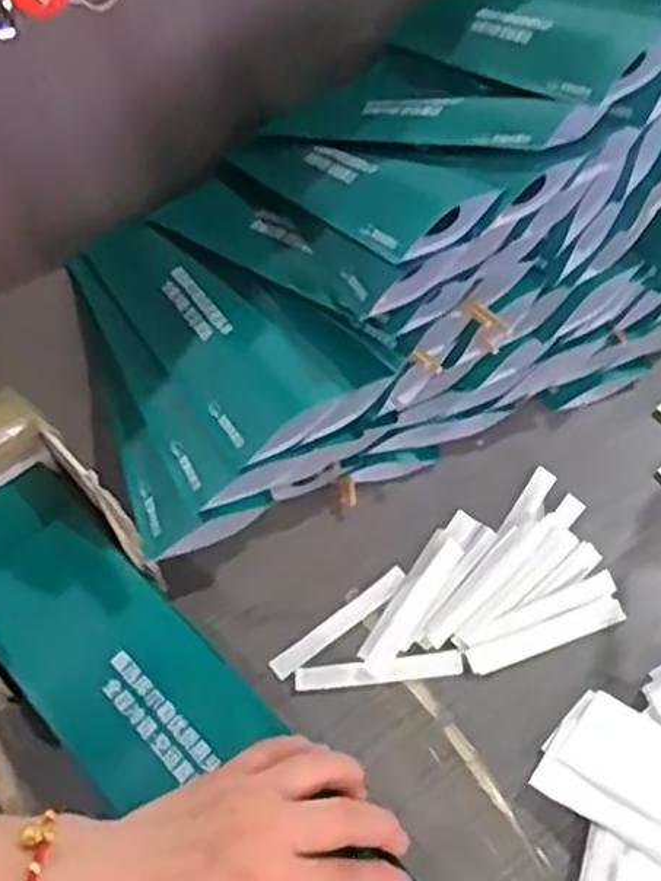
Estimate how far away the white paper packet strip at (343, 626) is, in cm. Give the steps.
Endpoints: (273, 674), (405, 573)
Physical size ≈ 9.4 cm
Size in the image = √((405 - 273)² + (674 - 573)²) = 166 px
Focal length ≈ 880 px
Depth = focal length · physical size / size in the image = 880 · 9.4 / 166 = 49.8 cm
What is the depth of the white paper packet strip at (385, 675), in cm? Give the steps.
Endpoints: (293, 681), (463, 662)
Physical size ≈ 9.4 cm
Size in the image = √((463 - 293)² + (681 - 662)²) = 171 px
Depth = focal length · physical size / size in the image = 880 · 9.4 / 171 = 48.4 cm
